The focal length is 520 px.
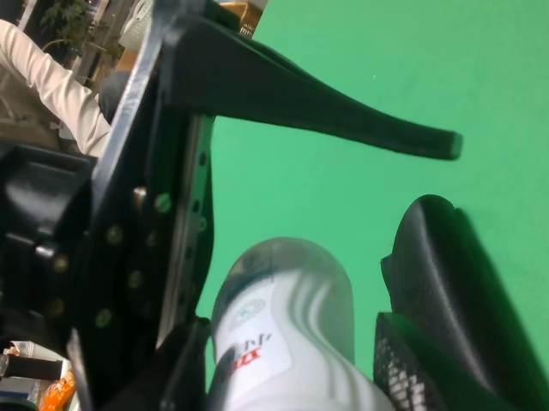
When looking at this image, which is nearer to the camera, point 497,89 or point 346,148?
point 497,89

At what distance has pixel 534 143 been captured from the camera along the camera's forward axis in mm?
340

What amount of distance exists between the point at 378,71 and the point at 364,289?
0.203 meters

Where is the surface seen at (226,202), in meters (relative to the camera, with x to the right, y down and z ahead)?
(-0.056, -0.004, 0.595)

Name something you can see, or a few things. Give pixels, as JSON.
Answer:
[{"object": "bottle", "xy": [287, 291]}]

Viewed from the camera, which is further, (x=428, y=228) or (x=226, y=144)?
(x=226, y=144)

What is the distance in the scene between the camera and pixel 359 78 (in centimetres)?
49.6

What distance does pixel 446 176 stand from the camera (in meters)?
0.384

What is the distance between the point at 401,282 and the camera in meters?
0.363

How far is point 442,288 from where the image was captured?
13.14 inches

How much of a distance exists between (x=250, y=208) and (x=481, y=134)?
0.845 ft

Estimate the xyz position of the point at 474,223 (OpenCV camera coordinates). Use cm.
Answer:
(13.4, 1.1, 35.4)

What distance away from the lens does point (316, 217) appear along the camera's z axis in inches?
18.67

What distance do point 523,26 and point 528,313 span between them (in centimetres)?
20.6

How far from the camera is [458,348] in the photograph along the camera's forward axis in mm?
309

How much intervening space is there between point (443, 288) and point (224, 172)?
0.344 metres

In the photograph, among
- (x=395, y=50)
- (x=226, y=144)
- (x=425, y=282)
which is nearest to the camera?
(x=425, y=282)

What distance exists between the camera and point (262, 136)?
58.7 cm
